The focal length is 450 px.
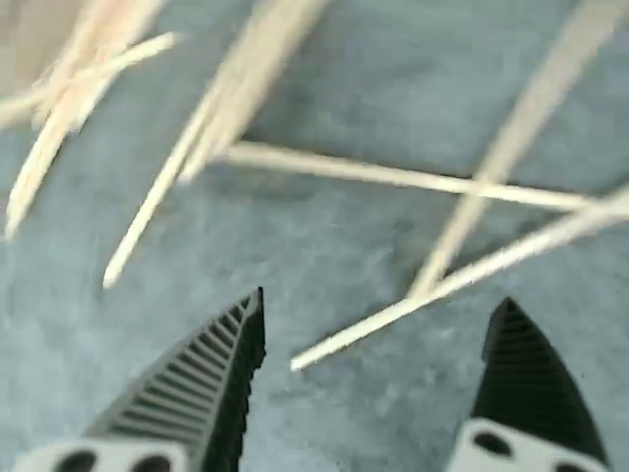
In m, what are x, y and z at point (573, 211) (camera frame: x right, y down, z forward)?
(0.100, -0.009, 0.167)

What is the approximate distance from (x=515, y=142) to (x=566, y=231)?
0.039 metres

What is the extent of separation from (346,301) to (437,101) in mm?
84

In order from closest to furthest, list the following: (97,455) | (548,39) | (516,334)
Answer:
(97,455) < (516,334) < (548,39)

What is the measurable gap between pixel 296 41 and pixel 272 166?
0.154 feet

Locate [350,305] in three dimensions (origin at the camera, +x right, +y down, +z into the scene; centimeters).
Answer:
(1.8, 2.9, 18.3)

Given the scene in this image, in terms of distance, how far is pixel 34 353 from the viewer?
0.682 ft

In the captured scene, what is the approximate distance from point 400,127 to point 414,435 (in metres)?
0.128

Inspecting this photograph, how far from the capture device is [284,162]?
0.573 feet

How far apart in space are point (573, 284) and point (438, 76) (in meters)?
0.094

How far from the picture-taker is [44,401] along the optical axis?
0.212 meters

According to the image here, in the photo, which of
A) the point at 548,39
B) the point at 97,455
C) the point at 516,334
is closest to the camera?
the point at 97,455

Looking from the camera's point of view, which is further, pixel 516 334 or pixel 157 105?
pixel 157 105

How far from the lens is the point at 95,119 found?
0.183 metres

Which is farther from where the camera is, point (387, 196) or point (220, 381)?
point (387, 196)

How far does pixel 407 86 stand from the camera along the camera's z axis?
163 mm

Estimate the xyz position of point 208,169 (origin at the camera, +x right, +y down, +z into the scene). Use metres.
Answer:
(-0.039, -0.026, 0.179)

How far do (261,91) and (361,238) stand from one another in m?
0.069

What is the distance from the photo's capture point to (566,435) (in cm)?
7.5

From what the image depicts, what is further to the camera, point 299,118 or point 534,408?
point 299,118

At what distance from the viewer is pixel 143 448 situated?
0.245ft

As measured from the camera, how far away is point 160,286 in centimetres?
19.2

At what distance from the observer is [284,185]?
0.576ft
